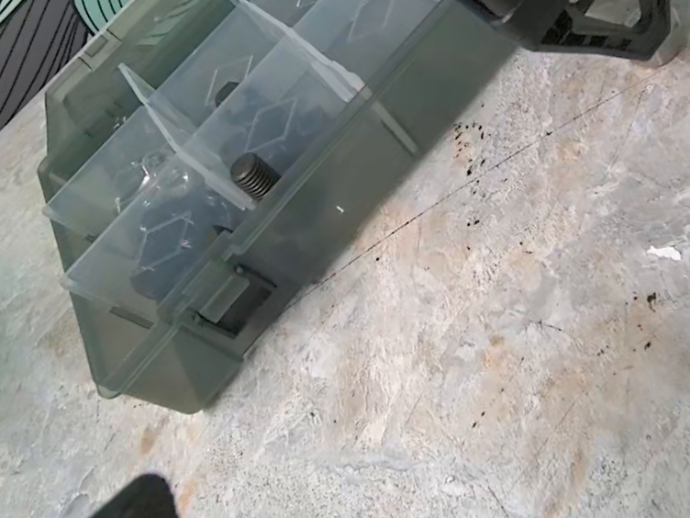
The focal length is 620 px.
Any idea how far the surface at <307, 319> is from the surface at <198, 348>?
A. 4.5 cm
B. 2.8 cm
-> A. 4.5 cm
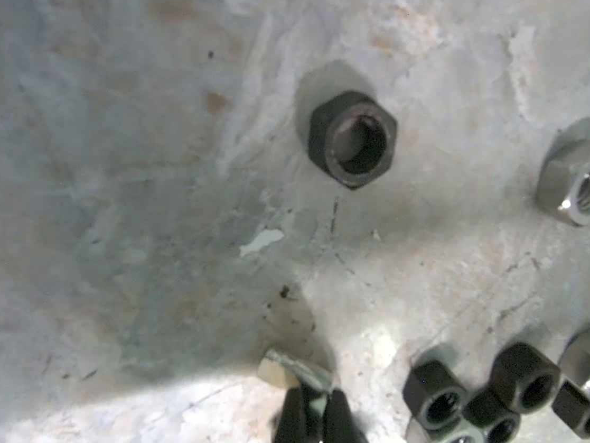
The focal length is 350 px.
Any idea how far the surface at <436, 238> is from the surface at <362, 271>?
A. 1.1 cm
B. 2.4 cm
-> B. 2.4 cm
